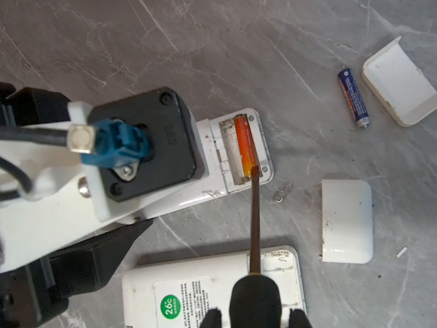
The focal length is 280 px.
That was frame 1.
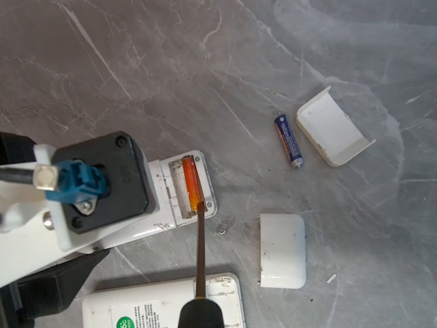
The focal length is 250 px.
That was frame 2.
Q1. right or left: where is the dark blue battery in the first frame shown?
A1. right

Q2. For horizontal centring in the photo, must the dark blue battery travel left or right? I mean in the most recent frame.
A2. left

